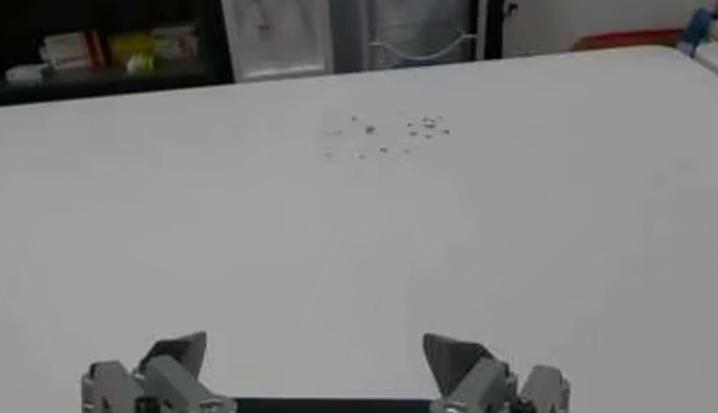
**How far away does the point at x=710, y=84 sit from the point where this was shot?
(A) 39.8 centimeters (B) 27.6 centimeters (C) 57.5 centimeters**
C

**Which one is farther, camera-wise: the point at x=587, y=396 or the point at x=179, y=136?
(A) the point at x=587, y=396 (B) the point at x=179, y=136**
B

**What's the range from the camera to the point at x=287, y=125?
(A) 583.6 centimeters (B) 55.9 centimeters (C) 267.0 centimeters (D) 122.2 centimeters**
B

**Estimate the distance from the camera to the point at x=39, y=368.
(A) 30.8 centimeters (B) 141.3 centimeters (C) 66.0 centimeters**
A

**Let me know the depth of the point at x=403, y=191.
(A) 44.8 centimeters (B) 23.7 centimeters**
A

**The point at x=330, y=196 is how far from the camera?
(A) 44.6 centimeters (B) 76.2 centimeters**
A

